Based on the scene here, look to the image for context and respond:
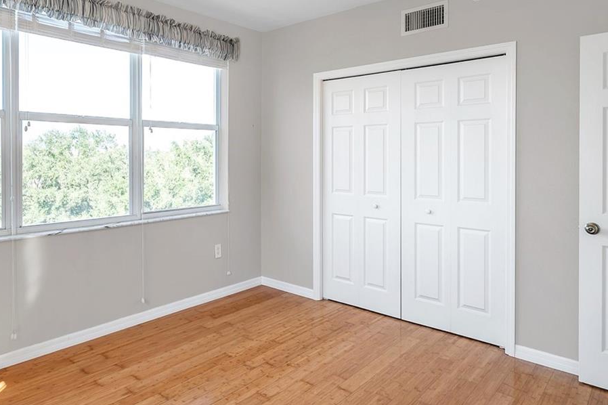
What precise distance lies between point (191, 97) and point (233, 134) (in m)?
0.58

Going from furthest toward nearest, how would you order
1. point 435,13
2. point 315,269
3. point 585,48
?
1. point 315,269
2. point 435,13
3. point 585,48

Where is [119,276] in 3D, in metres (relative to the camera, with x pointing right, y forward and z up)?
(-1.45, 3.34, -0.57)

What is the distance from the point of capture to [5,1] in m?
2.42

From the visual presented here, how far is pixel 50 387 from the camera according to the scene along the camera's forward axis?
2.55m

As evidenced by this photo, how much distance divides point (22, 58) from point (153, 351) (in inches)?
86.5

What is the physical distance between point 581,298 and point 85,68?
3.63 metres

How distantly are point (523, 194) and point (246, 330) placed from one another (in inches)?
87.3

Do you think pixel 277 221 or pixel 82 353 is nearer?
pixel 82 353

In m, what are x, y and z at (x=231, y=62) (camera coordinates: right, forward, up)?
(-0.73, 4.16, 1.39)

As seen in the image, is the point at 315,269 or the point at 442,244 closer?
the point at 442,244

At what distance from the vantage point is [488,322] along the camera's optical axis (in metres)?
3.52

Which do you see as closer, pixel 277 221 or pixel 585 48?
pixel 585 48

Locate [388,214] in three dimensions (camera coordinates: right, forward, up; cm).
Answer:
(68, 394, -8)

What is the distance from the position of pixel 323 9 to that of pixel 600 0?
195 cm

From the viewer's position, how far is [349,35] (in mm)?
3911

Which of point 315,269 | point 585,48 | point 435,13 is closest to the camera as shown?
point 585,48

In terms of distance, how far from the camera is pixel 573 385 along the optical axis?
304 cm

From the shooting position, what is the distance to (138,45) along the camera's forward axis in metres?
3.29

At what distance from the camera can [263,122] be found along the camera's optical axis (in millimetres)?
4593

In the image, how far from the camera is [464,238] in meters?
3.57

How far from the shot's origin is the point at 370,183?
402cm

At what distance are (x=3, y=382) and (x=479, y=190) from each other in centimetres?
341
